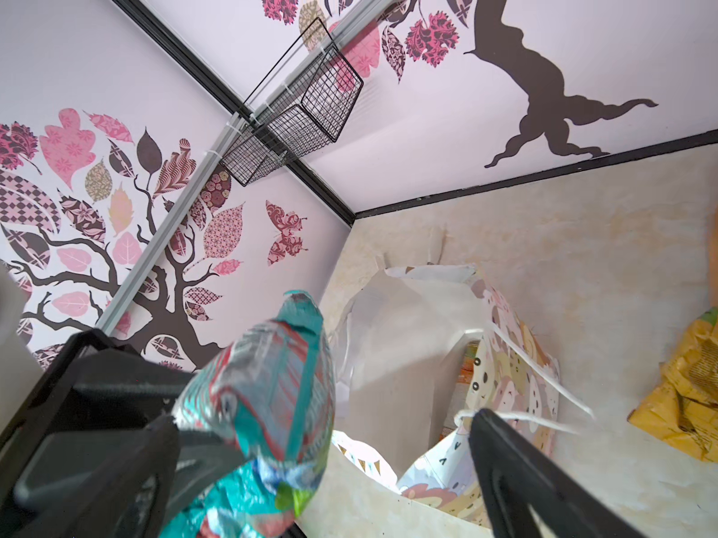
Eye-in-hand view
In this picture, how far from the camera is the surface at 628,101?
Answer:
The range from the camera to the surface at 628,101 is 20.0 in.
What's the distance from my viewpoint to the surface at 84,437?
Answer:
The distance between the camera and the surface at 84,437 comes out to 4.3 in.
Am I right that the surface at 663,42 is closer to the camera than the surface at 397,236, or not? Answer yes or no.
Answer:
yes
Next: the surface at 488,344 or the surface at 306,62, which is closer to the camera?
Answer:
Measured from the camera, the closer of the surface at 488,344 and the surface at 306,62 is the surface at 488,344.
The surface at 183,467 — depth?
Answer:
The range from the camera to the surface at 183,467 is 4.7 in.
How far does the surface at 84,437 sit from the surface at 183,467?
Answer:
The surface at 183,467 and the surface at 84,437 are 1.6 in apart.
